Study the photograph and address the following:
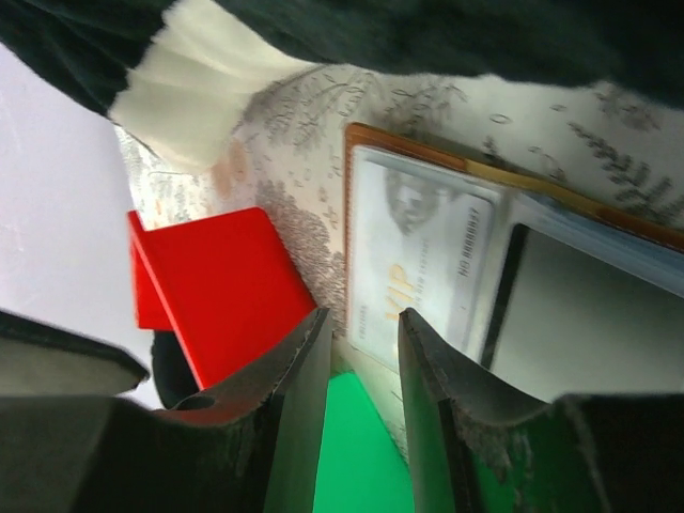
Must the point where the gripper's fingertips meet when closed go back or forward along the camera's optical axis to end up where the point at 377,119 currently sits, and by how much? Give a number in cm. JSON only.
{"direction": "forward", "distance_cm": 3.8}

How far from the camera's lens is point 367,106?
7.49 inches

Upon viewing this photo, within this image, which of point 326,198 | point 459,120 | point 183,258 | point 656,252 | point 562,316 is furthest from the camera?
point 183,258

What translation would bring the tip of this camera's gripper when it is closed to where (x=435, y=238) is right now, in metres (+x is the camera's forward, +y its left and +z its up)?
(0.007, -0.025, 0.026)

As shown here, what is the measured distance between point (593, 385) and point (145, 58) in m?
0.171

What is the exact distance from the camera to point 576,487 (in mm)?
30

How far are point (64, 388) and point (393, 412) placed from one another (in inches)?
6.07

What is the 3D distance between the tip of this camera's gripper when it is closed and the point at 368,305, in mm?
51

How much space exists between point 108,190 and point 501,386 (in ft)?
2.306

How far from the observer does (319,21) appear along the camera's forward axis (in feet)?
0.261

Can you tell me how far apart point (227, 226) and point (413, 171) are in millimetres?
157

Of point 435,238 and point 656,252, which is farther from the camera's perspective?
point 435,238

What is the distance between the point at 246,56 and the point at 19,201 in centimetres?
63.7

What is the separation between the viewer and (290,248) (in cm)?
28.5

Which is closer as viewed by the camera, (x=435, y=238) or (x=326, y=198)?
(x=435, y=238)

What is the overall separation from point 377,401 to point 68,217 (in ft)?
1.929

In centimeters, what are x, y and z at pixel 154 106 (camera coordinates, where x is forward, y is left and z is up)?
(18.1, 7.2, 5.8)

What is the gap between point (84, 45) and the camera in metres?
0.156

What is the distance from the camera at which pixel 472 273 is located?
14.9cm

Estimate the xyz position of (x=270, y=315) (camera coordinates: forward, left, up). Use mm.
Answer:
(259, 39, -33)

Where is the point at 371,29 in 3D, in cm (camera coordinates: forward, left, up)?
(7.1, -0.5, 3.5)

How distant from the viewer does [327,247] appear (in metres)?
0.248

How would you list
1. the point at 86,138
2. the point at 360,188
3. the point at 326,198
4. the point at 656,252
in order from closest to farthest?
the point at 656,252 < the point at 360,188 < the point at 326,198 < the point at 86,138

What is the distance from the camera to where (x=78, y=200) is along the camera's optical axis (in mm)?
659

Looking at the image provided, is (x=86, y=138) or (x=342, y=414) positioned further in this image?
(x=86, y=138)

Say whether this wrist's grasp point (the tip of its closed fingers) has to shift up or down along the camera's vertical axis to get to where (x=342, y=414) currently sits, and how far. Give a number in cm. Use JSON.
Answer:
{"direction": "down", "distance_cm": 6.2}

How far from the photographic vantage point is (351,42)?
78 mm
